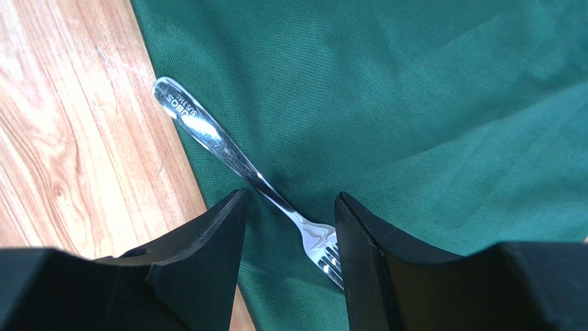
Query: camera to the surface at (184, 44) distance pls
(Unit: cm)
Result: 14.2 cm.
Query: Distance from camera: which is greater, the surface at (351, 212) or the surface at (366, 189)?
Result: The surface at (366, 189).
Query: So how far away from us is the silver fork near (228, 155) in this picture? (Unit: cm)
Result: 15.3 cm.
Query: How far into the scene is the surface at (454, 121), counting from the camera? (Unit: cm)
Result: 17.7 cm.
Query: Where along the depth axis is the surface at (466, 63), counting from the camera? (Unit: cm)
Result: 17.3 cm.
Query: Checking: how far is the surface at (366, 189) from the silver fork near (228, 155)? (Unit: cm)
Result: 8.1 cm.
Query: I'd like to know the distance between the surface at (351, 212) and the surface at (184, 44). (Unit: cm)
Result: 11.0 cm.
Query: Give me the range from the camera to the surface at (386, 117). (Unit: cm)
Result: 16.9 cm.
